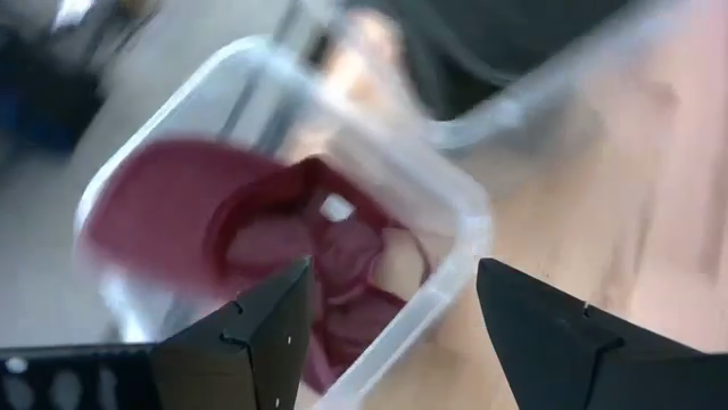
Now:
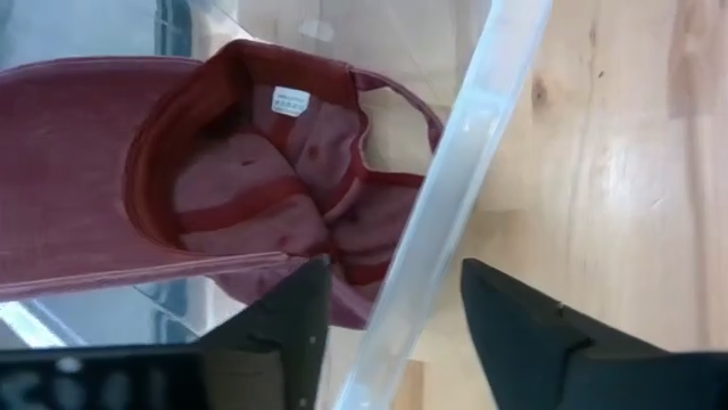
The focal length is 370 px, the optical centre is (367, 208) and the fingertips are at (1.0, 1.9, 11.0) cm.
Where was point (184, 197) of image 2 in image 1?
[236, 248]
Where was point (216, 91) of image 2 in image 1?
[290, 183]
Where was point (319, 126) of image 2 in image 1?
[349, 237]
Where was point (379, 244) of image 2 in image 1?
[355, 338]
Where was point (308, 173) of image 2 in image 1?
[326, 267]
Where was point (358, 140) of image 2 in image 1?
[372, 259]
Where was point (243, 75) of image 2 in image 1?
[313, 179]
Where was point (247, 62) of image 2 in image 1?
[319, 171]
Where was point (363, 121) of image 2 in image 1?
[381, 246]
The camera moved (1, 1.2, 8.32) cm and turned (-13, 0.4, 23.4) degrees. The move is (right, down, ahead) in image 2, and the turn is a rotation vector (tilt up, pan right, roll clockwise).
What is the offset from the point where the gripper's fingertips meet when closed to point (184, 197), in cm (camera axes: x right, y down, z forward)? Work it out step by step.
In image 1: (236, 248)
Lens distortion: small
Without the rotation = (236, 248) rotated by (13, -0.4, -23.4) degrees = (245, 215)
Disparity in x = 245 − 184 = 61 px
Pixels from centre = 245 − 367 = -122 px
Depth = (focal length × move right − pixels from centre × move ahead) ÷ disparity = (370 × 1 − (-122) × 8.32) ÷ 61 = (370 − (-1015.04)) ÷ 61 = 1385.04 ÷ 61 = 22.7 cm
Right of the camera = (x − centre x) × depth ÷ focal length = (184 − 367) × 22.7 ÷ 370 = -11.2 cm
Down from the camera = (y − centre y) × depth ÷ focal length = (197 − 208) × 22.7 ÷ 370 = -0.7 cm
From the fingertips = (right, down, depth) − fingertips = (-11.2, -0.7, 22.7) − (1.0, 1.9, 11.0) = (-12.2, -2.6, 11.7) cm
Between the fingers? no
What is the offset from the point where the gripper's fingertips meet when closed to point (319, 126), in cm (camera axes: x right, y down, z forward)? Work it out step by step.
In image 1: (349, 237)
Lens distortion: small
Without the rotation = (349, 237) rotated by (13, -0.4, -23.4) degrees = (342, 160)
Disparity in y = 160 − 126 = 34 px
Pixels from centre = 160 − 208 = -48 px
Depth = (focal length × move down − pixels from centre × move ahead) ÷ disparity = (370 × 1.2 − (-48) × 8.32) ÷ 34 = (444 − (-399.36)) ÷ 34 = 843.36 ÷ 34 = 24.8 cm
Right of the camera = (x − centre x) × depth ÷ focal length = (319 − 367) × 24.8 ÷ 370 = -3.2 cm
Down from the camera = (y − centre y) × depth ÷ focal length = (126 − 208) × 24.8 ÷ 370 = -5.5 cm
From the fingertips = (right, down, depth) − fingertips = (-3.2, -5.5, 24.8) − (1.0, 1.9, 11.0) = (-4.2, -7.4, 13.8) cm
Between the fingers? no
